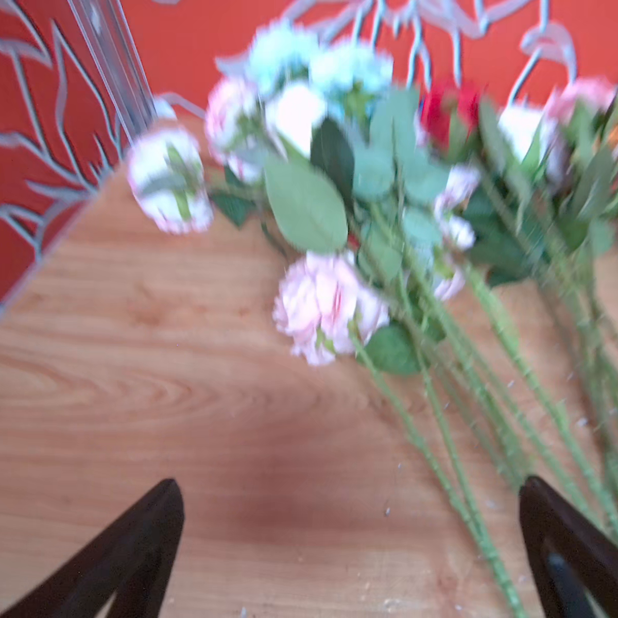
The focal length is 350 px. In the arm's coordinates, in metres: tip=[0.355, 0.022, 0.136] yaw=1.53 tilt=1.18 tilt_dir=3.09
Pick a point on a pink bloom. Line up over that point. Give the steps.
Pink bloom: pixel (325, 294)
Where the gripper would land: (338, 555)
Error right in the picture: about -0.010 m
Error up in the picture: about 0.115 m
Picture right, in the arm's axes = (cos(yaw), sin(yaw)) = (cos(1.53), sin(1.53)) = (0.041, 0.999)
Picture up, in the arm's axes = (-sin(yaw), cos(yaw)) = (-0.999, 0.041)
Move = error right * picture right + error up * picture up = -0.010 * (0.041, 0.999) + 0.115 * (-0.999, 0.041) = (-0.115, -0.005) m
Goal = tip + move = (0.355, 0.022) + (-0.115, -0.005) = (0.240, 0.017) m
Length of the move = sqrt((-0.115)^2 + (-0.005)^2) = 0.115 m
Lined up before moving (within 0.02 m)? 0.115 >= 0.02, so no
